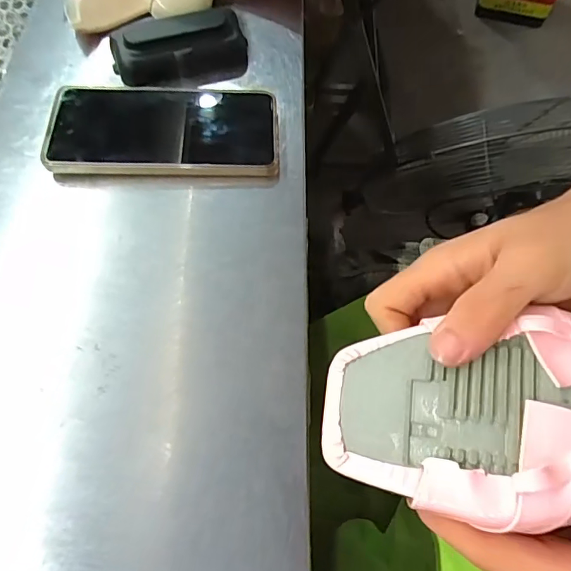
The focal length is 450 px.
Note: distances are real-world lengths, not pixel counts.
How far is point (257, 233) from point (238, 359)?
9.1 centimetres

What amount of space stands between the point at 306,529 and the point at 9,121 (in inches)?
13.78

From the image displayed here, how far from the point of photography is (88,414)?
0.823 feet

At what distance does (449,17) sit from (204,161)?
5.458ft

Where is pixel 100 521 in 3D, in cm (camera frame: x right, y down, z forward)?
(-9.5, 12.1, 22.9)

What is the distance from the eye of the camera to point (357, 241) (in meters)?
0.91

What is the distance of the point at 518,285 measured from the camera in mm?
189

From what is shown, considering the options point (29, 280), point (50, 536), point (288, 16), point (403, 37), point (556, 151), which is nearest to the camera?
point (50, 536)

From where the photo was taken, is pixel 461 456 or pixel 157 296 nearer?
pixel 461 456

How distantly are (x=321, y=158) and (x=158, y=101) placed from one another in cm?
99.3

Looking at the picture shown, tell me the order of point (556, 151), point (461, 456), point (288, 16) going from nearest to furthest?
point (461, 456), point (288, 16), point (556, 151)

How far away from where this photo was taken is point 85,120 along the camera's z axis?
32.3cm

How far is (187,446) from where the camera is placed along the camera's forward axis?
0.808 ft

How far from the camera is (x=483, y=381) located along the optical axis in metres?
0.20

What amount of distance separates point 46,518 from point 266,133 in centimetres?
27.5

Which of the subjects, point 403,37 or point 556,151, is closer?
point 556,151

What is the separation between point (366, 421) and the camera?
206 millimetres

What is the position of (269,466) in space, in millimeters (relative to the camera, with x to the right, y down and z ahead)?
(-8, 98, 243)

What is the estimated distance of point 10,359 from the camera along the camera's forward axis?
0.862 feet

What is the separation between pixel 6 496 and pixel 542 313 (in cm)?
27.7

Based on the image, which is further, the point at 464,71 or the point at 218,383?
the point at 464,71

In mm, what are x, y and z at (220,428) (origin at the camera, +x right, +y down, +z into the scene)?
(-36, 80, 252)

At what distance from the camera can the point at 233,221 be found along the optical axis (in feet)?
1.02
